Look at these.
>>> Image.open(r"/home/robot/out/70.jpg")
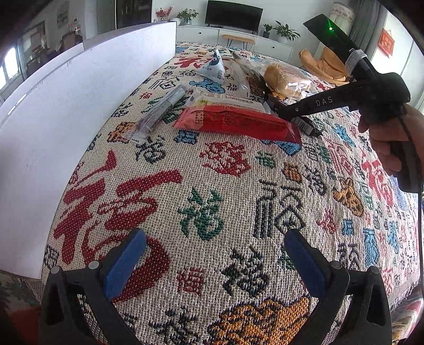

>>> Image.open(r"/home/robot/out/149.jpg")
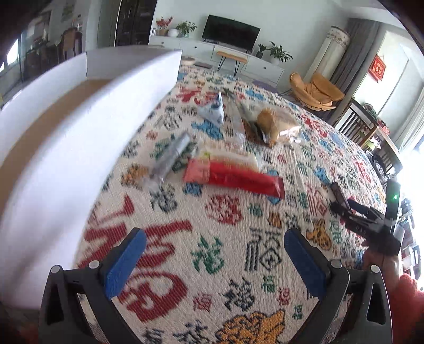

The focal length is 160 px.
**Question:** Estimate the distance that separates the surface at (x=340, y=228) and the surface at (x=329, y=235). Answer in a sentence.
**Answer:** From the surface at (x=340, y=228) to the surface at (x=329, y=235) it is 4.6 cm.

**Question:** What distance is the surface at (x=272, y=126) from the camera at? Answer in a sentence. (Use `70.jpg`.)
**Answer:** The distance between the lens and the surface at (x=272, y=126) is 14.6 cm.

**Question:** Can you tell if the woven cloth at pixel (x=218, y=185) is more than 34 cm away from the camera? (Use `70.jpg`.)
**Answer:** no

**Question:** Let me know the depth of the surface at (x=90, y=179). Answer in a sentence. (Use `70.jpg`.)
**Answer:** Judging by eye, the surface at (x=90, y=179) is 12.2 cm from the camera.

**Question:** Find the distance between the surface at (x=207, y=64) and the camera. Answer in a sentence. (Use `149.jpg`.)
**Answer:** Seen from the camera, the surface at (x=207, y=64) lies at a depth of 209.3 cm.

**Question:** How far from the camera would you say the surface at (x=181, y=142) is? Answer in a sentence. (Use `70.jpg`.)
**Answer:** Looking through the camera, the surface at (x=181, y=142) is about 15.6 cm away.

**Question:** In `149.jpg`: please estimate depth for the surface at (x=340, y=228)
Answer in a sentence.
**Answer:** From where the picture was taken, the surface at (x=340, y=228) is about 22.6 cm away.

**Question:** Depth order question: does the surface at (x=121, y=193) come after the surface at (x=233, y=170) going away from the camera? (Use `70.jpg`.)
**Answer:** no

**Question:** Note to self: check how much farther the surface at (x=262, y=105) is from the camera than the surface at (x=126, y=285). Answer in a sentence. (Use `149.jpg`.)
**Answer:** The difference in camera distance, the surface at (x=262, y=105) minus the surface at (x=126, y=285), is 29.6 cm.

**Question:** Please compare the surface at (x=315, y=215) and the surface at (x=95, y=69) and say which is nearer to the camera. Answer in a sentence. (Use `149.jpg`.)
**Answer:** In the comparison between the surface at (x=315, y=215) and the surface at (x=95, y=69), the closer to the camera is the surface at (x=315, y=215).

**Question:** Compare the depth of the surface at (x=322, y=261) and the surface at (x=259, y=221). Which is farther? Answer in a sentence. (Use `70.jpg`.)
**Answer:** Between the surface at (x=322, y=261) and the surface at (x=259, y=221), the one lying at greater depth is the surface at (x=259, y=221).

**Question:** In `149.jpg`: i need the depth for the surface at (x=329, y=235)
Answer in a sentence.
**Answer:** Seen from the camera, the surface at (x=329, y=235) lies at a depth of 21.0 cm.

